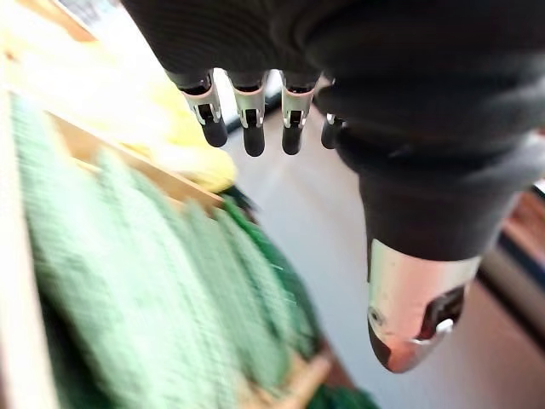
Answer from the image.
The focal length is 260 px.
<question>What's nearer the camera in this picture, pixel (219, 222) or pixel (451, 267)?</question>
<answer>pixel (451, 267)</answer>
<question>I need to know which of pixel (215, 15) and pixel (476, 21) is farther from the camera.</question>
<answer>pixel (215, 15)</answer>
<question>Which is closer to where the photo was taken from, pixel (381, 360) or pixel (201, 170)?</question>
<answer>pixel (381, 360)</answer>
